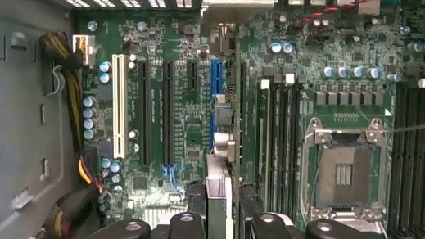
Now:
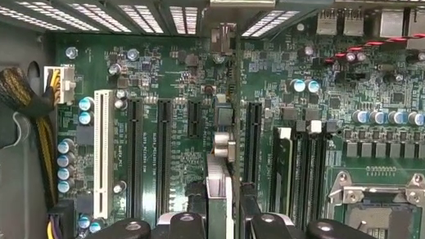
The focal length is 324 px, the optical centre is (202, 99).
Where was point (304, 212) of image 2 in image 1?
[283, 152]
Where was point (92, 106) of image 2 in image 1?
[110, 68]
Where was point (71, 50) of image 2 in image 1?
[92, 23]
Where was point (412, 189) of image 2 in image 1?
[371, 131]
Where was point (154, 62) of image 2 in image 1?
[159, 32]
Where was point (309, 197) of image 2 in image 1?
[288, 140]
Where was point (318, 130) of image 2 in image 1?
[292, 81]
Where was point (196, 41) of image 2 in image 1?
[192, 14]
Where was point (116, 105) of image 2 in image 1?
[130, 66]
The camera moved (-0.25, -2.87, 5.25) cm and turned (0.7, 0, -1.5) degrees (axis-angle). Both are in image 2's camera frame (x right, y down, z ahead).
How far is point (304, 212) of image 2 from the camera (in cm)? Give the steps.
Match in image 1: (283, 152)
Lens distortion: small
Corrected for the turn = (283, 152) rotated by (-0.7, 0, 1.5) degrees = (282, 158)
Disparity in y = 158 − 212 = -54 px
Pixels from centre = 158 − 99 = 59 px
Depth = (focal length × move down − pixels from centre × move ahead) / disparity = (324 × (-2.87) − 59 × 5.25) / (-54) = (-929.88 − 309.75) / (-54) = -1239.63 / (-54) = 23.0 cm
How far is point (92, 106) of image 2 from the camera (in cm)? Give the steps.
Match in image 1: (110, 68)
Lens distortion: small
Corrected for the turn = (110, 68) rotated by (-0.7, 0, 1.5) degrees = (111, 70)
Disparity in y = 70 − 106 = -36 px
Pixels from centre = 70 − 99 = -29 px
Depth = (focal length × move down − pixels from centre × move ahead) / disparity = (324 × (-2.87) − (-29) × 5.25) / (-36) = (-929.88 − (-152.25)) / (-36) = -777.63 / (-36) = 21.6 cm
